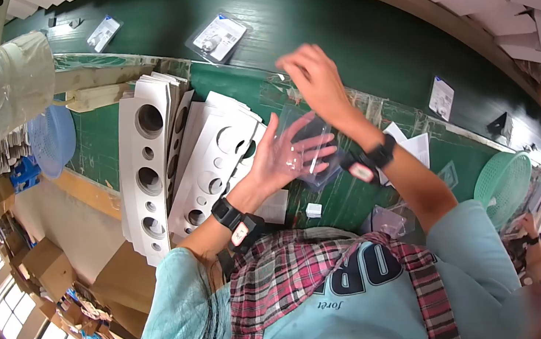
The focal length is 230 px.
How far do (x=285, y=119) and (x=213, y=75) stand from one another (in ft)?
0.590

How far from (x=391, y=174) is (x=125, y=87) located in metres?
0.475

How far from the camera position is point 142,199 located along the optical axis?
0.396m

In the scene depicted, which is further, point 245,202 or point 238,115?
point 238,115

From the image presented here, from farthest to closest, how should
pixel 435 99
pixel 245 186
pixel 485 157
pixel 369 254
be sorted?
pixel 485 157 → pixel 435 99 → pixel 245 186 → pixel 369 254

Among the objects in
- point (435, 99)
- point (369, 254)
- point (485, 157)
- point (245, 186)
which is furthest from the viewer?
point (485, 157)

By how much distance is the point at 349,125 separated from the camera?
0.994 ft

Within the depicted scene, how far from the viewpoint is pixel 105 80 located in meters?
0.280

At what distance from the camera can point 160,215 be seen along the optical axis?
40.9cm

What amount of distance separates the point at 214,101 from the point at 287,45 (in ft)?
0.656

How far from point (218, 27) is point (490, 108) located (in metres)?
0.781

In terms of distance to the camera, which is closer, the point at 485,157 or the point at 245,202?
the point at 245,202

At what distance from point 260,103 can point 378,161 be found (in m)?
0.262

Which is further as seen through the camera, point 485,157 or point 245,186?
point 485,157

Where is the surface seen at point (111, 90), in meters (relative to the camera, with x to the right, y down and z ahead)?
(-0.279, -0.124, 0.304)

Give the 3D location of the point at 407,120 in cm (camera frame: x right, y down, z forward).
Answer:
(31.2, -10.4, 43.9)

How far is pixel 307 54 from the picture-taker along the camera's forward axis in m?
0.293

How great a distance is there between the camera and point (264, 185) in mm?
362

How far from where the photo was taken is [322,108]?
11.96 inches

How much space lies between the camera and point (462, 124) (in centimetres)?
44.6

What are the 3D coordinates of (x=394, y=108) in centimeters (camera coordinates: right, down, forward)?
(27.3, -12.8, 43.2)

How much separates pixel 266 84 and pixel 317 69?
0.176 m

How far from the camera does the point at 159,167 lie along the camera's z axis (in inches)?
14.47
